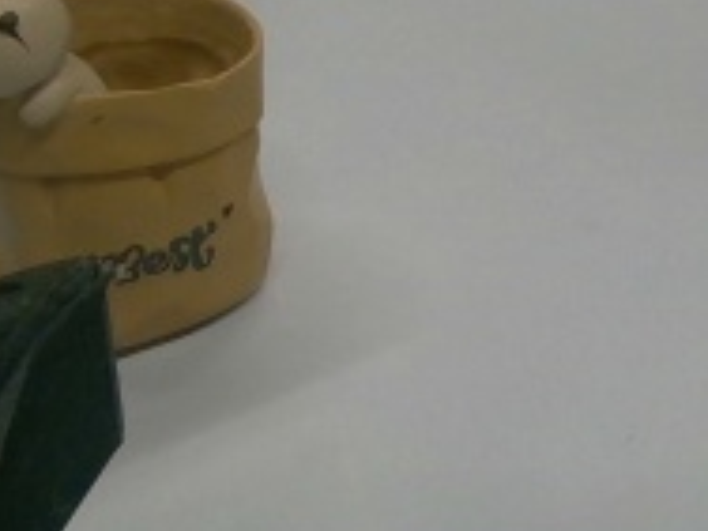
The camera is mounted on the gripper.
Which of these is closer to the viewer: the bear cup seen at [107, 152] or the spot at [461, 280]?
The bear cup seen at [107, 152] is closer to the camera.

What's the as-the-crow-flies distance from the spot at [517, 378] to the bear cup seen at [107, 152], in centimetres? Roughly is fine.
Straight line: 12 centimetres.

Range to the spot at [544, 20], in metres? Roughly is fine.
Its depth is about 0.42 metres.

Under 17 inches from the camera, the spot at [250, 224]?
Yes

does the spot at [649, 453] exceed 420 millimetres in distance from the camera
No

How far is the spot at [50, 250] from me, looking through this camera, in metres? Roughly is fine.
About 0.20 metres from the camera.

